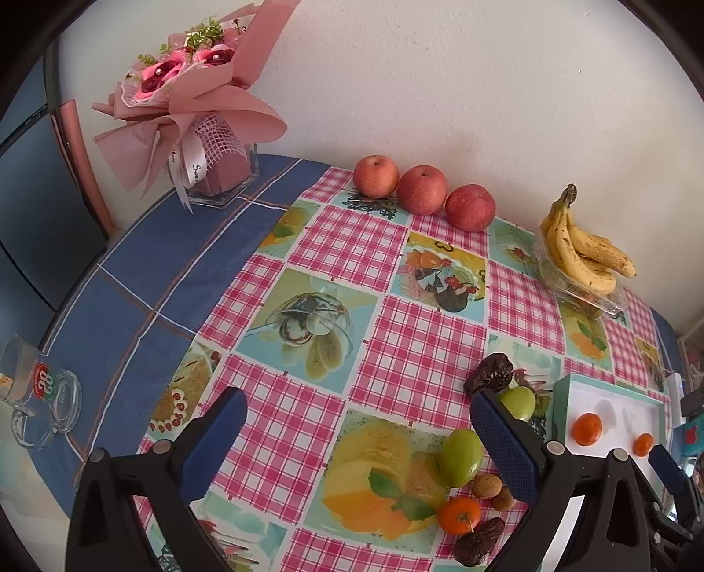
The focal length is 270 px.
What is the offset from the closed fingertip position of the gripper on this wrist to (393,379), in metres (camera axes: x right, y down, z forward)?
(0.035, 0.030, 0.116)

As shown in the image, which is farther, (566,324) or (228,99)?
(566,324)

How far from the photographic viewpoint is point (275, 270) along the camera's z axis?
302 mm

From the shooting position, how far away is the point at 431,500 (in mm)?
185

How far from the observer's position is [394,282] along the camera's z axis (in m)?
0.30

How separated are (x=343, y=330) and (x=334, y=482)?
0.478ft

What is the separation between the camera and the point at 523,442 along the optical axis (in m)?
0.07

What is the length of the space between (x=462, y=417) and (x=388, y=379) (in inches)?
3.25

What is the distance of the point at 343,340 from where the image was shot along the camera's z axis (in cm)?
26.3

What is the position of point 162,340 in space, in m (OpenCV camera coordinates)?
(-0.215, 0.034, 0.241)

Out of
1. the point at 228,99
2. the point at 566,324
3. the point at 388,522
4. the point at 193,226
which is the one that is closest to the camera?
the point at 388,522

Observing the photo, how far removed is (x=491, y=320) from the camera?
28.7cm

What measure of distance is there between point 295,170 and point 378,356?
369mm

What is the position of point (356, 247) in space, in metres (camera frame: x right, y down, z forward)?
(-0.001, -0.076, 0.327)

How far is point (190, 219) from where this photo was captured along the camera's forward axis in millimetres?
348

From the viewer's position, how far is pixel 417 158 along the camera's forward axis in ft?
1.30

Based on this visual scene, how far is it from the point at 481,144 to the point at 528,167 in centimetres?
8.8

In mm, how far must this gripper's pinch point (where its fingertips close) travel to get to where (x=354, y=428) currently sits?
110

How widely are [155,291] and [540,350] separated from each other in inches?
19.02

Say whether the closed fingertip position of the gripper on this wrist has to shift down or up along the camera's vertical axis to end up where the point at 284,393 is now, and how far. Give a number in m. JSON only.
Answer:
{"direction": "down", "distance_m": 0.040}

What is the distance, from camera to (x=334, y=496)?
0.603 ft

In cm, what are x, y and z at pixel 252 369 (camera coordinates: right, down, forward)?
(-9.8, 5.6, 23.8)

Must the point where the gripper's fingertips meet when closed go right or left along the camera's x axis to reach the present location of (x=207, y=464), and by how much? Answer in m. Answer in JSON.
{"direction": "left", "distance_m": 0.049}

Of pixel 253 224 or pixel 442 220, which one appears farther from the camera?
pixel 442 220

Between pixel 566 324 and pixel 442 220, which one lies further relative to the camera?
pixel 442 220

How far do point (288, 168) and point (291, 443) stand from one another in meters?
0.44

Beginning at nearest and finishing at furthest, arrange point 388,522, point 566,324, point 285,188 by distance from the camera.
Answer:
point 388,522 → point 566,324 → point 285,188
